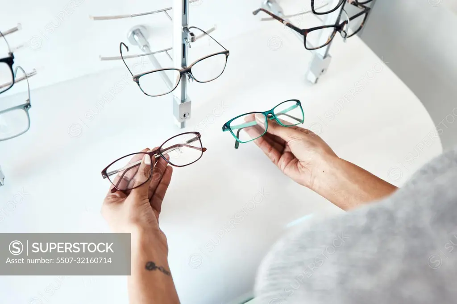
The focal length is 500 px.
Range to the black eyeglasses seen at column 175, row 75, in cm? Just the number.
Answer: 68.8
Check which of the teal eyeglasses seen at column 255, row 130 and the eyeglass frame seen at column 180, row 70 is farther from the camera.
Answer: teal eyeglasses
Is it point column 218, row 220 or point column 224, row 26 that's closer to the camera?
Answer: point column 218, row 220
